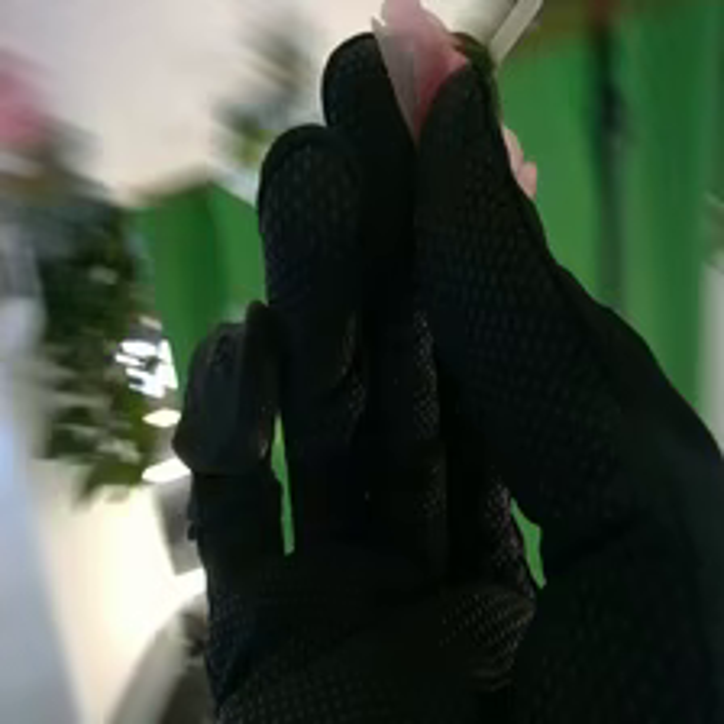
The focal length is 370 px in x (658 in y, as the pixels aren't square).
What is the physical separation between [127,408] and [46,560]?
66.4cm

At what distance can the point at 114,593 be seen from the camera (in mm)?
2666

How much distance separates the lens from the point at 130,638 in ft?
9.127

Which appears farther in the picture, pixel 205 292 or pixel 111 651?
pixel 111 651

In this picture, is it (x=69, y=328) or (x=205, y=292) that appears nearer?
(x=205, y=292)

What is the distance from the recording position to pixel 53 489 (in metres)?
2.310

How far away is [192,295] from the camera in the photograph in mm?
1281

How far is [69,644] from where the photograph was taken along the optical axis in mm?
2343

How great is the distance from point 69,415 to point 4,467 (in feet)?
1.087

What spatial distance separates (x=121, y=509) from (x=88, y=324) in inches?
34.38

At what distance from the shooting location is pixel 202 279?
4.279 ft

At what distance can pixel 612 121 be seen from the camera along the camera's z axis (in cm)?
41.6

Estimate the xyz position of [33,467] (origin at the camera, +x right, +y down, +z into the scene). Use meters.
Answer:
(-2.033, 0.372, 2.220)

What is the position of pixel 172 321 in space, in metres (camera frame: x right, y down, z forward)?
(-0.655, -0.072, 1.236)

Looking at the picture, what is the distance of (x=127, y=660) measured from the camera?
8.990ft

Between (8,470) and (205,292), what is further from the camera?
(8,470)

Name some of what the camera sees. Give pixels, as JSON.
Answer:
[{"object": "pink flower", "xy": [425, 63]}]

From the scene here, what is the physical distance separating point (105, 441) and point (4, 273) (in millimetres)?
769
